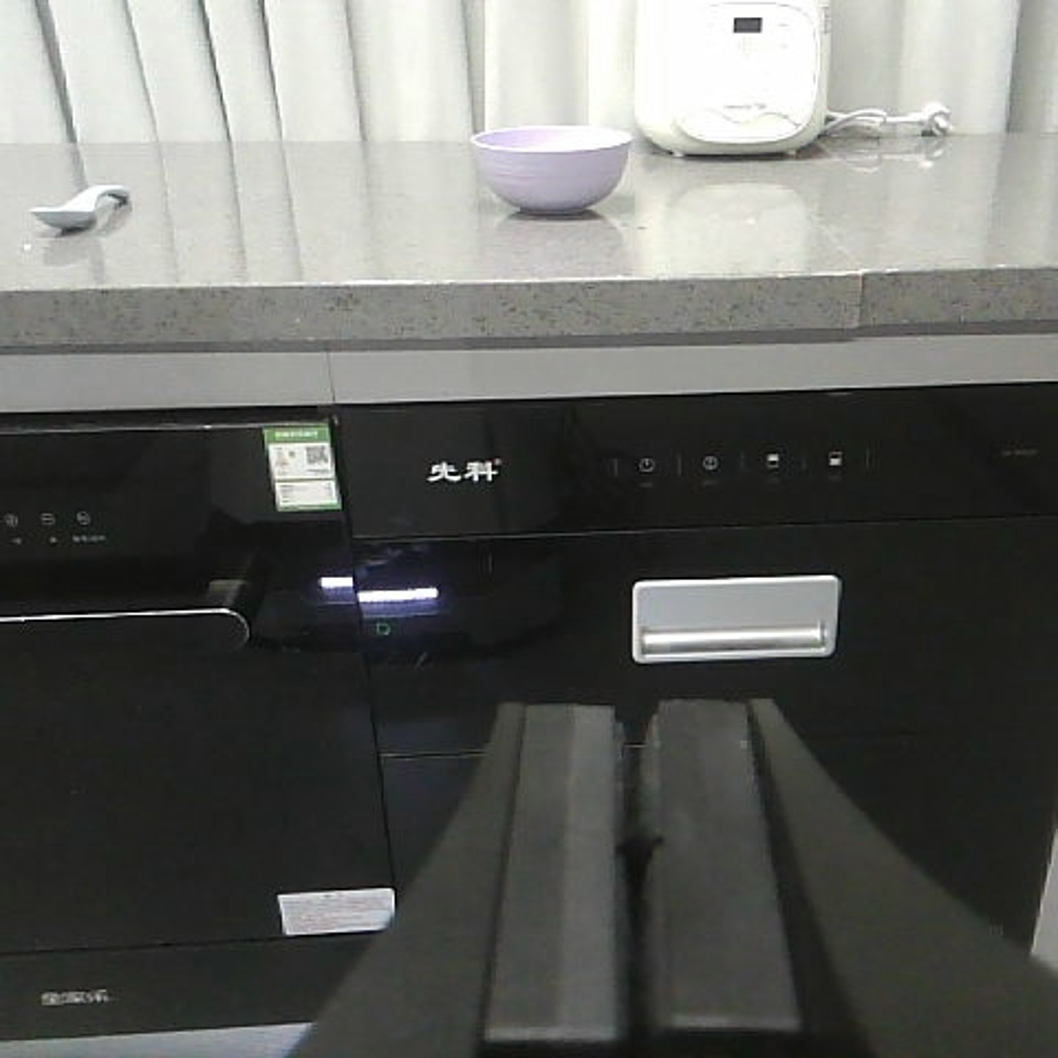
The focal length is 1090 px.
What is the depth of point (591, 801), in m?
0.094
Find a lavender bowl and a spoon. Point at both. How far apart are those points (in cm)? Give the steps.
Lavender bowl: at (538, 166), depth ≈ 86.1 cm
Spoon: at (73, 214), depth ≈ 84.5 cm
Gap across the image ≈ 35.7 cm
Depth gap = 86.1 - 84.5 = 1.6 cm
Straight-line distance = sqrt(gap across the image^2 + depth gap^2) = sqrt(35.7^2 + 1.6^2) = 35.7 cm
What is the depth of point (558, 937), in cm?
7.8
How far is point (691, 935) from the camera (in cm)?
8.0
